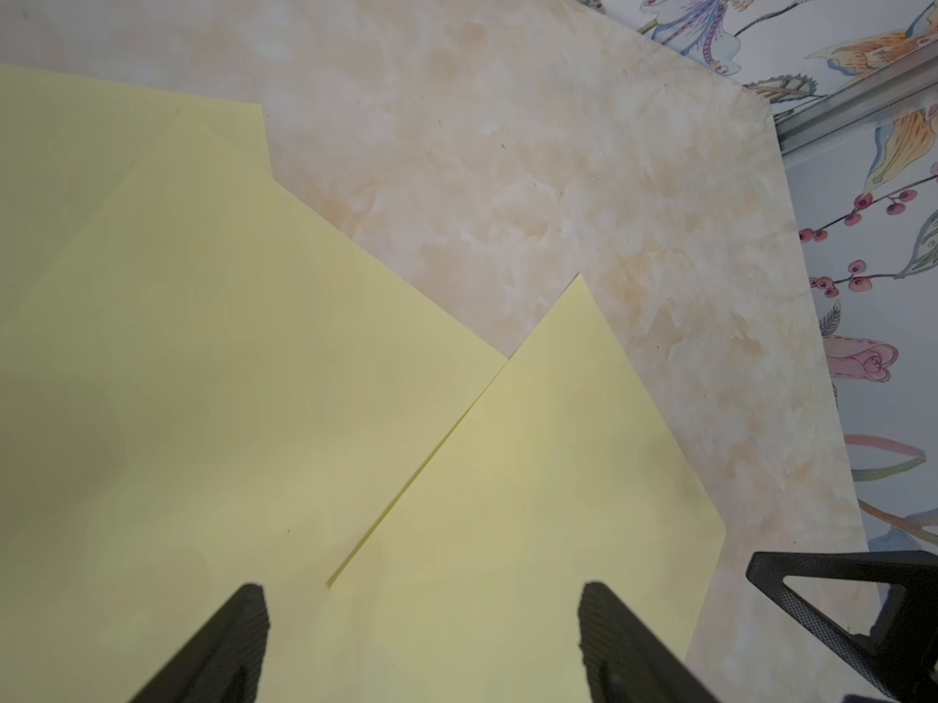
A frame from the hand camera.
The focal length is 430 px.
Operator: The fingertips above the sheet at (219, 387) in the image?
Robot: No.
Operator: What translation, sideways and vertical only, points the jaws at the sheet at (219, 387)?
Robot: Left: 0.067 metres, up: 0.021 metres.
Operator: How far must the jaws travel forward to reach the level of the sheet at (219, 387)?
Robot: 0.058 metres.
